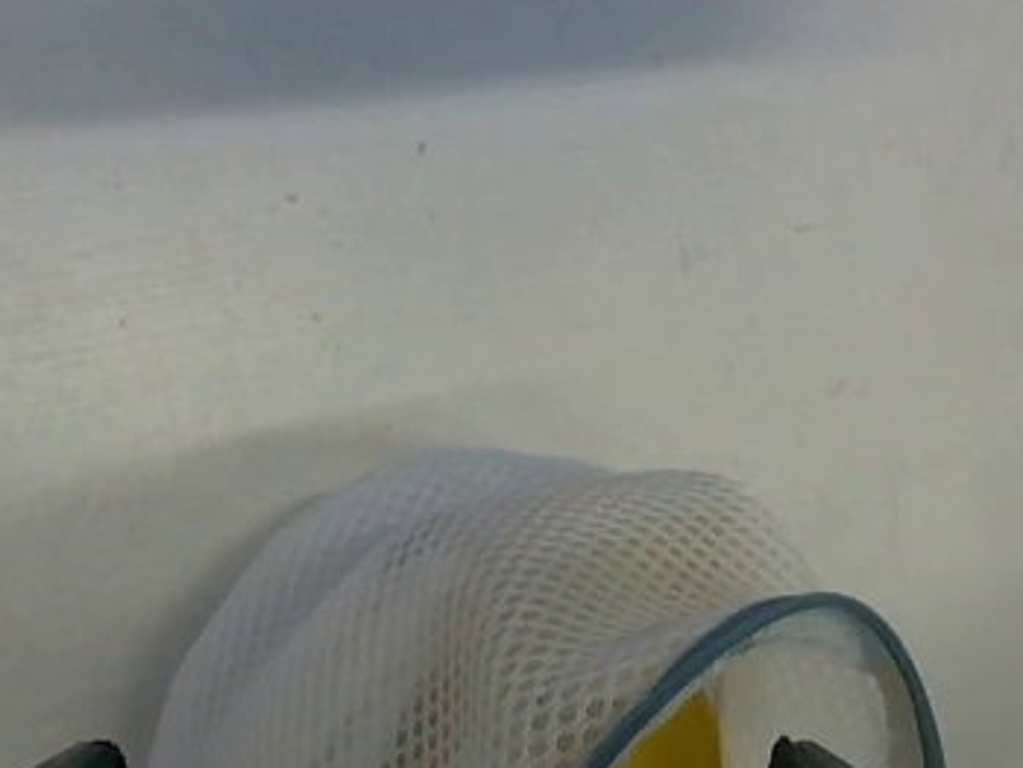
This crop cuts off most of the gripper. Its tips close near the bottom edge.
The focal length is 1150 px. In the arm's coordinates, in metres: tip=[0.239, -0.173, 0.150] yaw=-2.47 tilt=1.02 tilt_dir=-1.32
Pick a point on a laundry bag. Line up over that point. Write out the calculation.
Laundry bag: at (461, 643)
Where the gripper would land: (139, 680)
Gap right in the picture ≈ 0.025 m
Gap up in the picture ≈ 0.011 m
Picture right, in the arm's axes = (cos(yaw), sin(yaw)) = (cos(-2.47), sin(-2.47)) = (-0.783, -0.622)
Picture up, in the arm's axes = (-sin(yaw), cos(yaw)) = (0.622, -0.783)
Move = gap right × picture right + gap up × picture up = 0.025 × (-0.783, -0.622) + 0.011 × (0.622, -0.783) = (-0.013, -0.024) m
New position = tip + move = (0.239, -0.173) + (-0.013, -0.024) = (0.226, -0.197) m
Length of the move = √((-0.013)² + (-0.024)²) = 0.027 m
Lined up before the move (within 0.02 m)? 0.027 ≥ 0.02, so no
